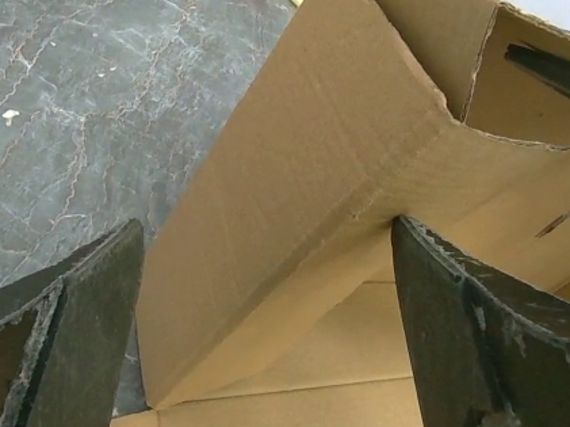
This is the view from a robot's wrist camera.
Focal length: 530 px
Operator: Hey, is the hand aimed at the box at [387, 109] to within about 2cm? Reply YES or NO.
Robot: NO
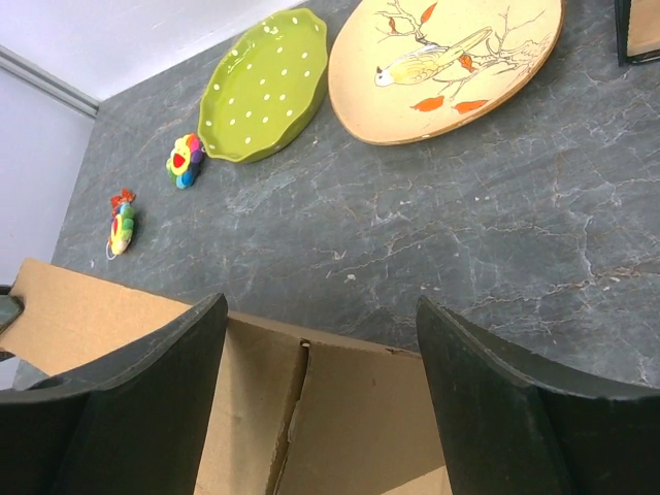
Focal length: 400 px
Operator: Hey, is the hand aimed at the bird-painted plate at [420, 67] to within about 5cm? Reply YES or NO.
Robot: NO
